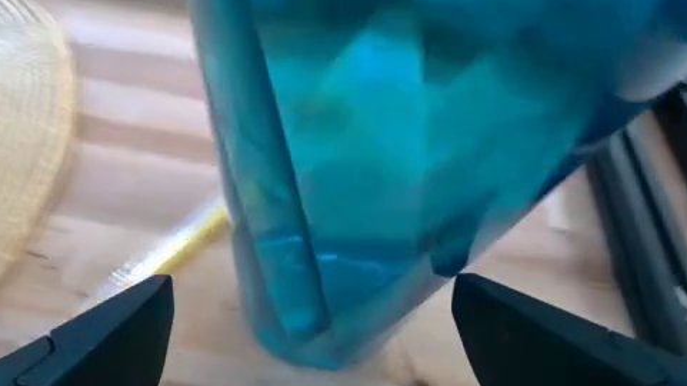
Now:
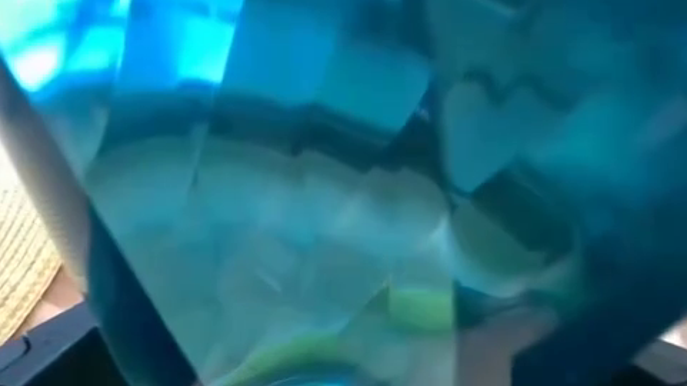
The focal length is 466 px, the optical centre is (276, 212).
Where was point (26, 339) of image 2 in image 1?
on the gripper
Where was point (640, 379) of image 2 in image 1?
on the gripper
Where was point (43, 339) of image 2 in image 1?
on the gripper
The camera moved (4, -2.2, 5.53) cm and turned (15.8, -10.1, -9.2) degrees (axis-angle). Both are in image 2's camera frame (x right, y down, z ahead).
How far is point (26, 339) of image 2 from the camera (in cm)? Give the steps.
Same point in image 1: it moves with the camera, so can't triangulate
Estimated depth ≈ 7.2 cm
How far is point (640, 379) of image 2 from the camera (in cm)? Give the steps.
Same point in image 1: it moves with the camera, so can't triangulate
Estimated depth ≈ 6.3 cm
